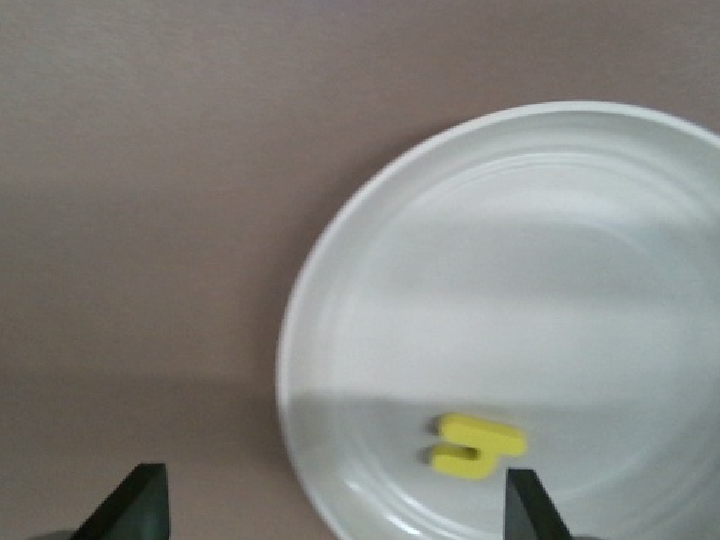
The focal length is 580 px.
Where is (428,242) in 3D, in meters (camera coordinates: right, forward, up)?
(0.025, 0.212, 0.010)

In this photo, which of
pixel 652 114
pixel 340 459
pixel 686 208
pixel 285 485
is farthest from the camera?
pixel 285 485

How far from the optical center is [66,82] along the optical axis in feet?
0.701

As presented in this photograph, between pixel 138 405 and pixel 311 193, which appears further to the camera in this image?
pixel 138 405

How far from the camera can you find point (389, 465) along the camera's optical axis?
231 mm

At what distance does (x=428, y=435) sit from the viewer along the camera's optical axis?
9.05 inches

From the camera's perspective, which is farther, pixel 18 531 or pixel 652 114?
pixel 18 531

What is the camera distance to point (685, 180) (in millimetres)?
194

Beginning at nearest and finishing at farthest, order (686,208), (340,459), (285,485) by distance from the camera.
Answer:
(686,208) → (340,459) → (285,485)

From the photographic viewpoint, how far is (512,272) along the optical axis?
21.4cm

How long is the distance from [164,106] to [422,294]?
0.389 ft

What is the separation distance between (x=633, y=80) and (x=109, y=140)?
193 mm

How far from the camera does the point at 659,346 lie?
0.217m

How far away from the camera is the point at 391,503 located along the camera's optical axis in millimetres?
232

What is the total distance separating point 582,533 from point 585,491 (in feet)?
0.057

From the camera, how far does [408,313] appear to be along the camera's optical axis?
0.720ft

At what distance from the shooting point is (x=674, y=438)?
0.736 feet

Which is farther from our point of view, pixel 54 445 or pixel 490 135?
pixel 54 445

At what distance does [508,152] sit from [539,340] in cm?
7.4

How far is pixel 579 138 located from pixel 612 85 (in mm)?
28

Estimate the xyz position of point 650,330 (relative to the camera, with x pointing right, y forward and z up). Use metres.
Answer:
(0.112, 0.216, -0.023)

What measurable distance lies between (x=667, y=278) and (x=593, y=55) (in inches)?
3.39

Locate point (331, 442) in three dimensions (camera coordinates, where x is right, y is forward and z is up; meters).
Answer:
(-0.011, 0.223, -0.067)
